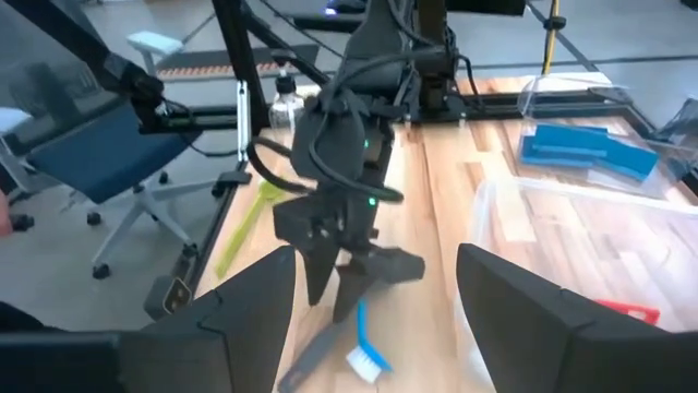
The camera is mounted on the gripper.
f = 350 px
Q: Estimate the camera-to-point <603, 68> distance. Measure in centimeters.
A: 249.3 centimetres.
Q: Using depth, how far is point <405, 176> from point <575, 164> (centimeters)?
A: 27.6 centimetres.
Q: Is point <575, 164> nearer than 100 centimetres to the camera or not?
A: Yes.
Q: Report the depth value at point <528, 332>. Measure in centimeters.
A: 7.2 centimetres.
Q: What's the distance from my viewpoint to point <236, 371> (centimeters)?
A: 6.1 centimetres.
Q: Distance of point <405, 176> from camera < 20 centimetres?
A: No.
